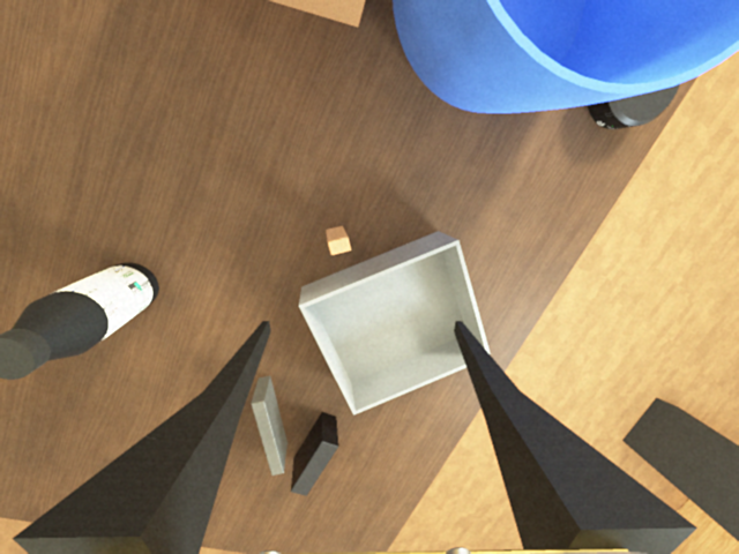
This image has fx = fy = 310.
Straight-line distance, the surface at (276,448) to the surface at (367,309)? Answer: Around 19.5 cm
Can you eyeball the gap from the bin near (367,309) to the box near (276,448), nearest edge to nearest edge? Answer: Around 8.4 cm
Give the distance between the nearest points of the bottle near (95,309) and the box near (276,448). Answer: Around 14.7 cm
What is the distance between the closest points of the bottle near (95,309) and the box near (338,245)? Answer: Around 18.8 cm
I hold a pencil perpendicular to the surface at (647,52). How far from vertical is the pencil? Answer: Around 84 degrees
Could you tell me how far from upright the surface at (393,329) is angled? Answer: Around 90 degrees
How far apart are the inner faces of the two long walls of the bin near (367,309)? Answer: Around 14.2 cm
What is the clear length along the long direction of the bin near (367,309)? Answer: Around 16.5 cm
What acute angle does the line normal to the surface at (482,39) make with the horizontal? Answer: Around 2 degrees
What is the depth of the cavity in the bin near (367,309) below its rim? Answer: Around 5.2 cm
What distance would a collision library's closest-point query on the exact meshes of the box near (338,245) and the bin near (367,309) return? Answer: Around 3.5 cm
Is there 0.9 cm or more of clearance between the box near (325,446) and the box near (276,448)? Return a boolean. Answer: True
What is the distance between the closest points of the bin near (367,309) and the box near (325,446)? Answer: Around 5.1 cm
